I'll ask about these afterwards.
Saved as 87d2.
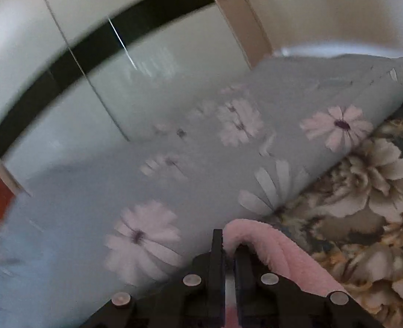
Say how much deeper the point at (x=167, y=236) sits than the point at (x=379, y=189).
about 0.11 m
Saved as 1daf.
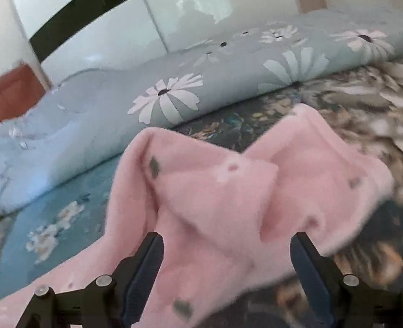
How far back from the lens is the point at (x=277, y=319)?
about 0.13 m
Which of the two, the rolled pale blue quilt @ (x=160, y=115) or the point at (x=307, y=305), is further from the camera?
the rolled pale blue quilt @ (x=160, y=115)
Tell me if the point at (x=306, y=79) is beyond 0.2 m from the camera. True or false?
true
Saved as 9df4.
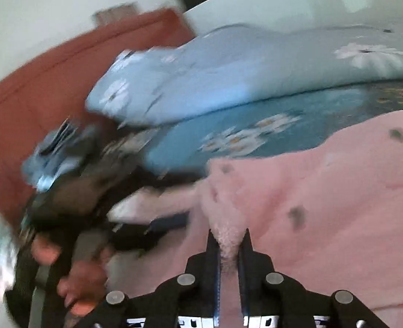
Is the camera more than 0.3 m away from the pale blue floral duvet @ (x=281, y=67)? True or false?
true
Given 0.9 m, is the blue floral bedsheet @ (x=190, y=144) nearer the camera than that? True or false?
true
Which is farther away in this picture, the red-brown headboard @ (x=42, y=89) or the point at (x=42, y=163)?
the red-brown headboard @ (x=42, y=89)
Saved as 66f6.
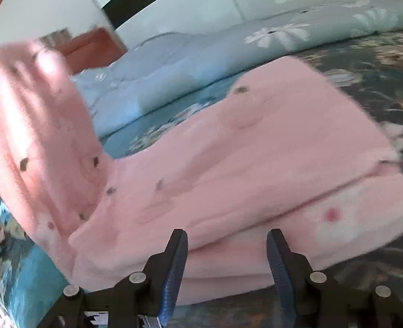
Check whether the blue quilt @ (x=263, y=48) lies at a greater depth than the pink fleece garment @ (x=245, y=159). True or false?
true
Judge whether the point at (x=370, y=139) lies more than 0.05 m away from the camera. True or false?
true
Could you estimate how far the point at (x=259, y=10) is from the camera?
about 1.39 m
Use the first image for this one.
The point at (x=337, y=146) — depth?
about 0.36 m
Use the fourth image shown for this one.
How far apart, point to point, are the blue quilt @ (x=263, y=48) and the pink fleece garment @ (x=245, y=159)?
about 0.45 m
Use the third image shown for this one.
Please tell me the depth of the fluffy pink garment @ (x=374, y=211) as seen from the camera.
about 0.12 m
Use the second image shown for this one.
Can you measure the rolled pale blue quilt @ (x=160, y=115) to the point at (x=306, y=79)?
about 0.29 m
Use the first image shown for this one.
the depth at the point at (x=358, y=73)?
about 0.47 m
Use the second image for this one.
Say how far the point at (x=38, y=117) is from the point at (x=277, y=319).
about 1.22 m
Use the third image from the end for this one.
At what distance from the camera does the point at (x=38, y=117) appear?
about 0.91 m
